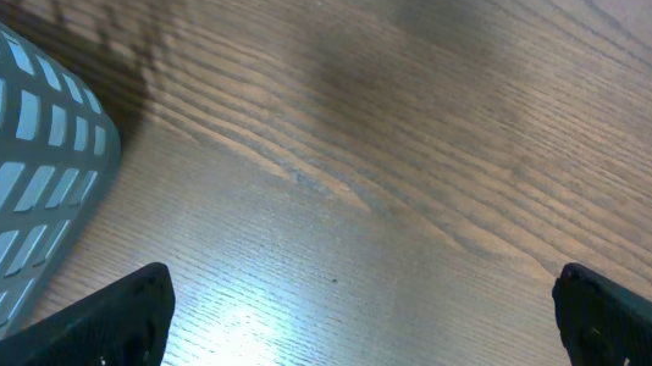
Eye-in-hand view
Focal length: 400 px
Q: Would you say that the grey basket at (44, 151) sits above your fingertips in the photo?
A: Yes.
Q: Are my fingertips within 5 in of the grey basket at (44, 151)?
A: No.
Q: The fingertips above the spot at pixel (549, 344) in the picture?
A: Yes.
